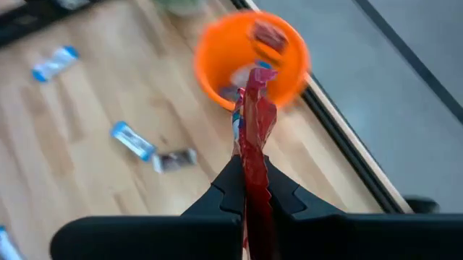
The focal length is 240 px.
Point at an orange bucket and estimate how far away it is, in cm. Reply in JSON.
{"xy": [227, 50], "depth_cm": 41.6}
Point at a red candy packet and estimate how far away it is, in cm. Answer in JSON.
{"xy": [255, 109], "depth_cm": 8.4}
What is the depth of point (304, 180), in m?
0.434
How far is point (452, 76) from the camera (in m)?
1.405
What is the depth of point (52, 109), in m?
0.478
